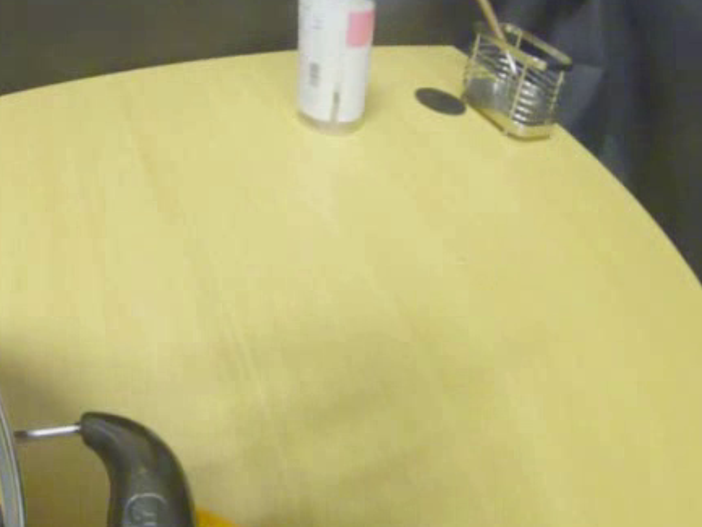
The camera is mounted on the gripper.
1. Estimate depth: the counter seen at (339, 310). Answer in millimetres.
The depth is 332 millimetres.
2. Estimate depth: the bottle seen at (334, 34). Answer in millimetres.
The depth is 390 millimetres.
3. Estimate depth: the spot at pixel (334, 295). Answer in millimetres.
The depth is 339 millimetres.
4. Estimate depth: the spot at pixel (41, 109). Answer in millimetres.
The depth is 432 millimetres.
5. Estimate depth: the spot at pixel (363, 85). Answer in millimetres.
The depth is 442 millimetres.
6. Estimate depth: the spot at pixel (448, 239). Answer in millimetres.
The depth is 400 millimetres.
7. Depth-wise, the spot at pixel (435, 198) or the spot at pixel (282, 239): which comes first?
It looks like the spot at pixel (282, 239) is nearer.
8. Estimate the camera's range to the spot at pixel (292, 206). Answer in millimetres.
Depth: 389 millimetres.
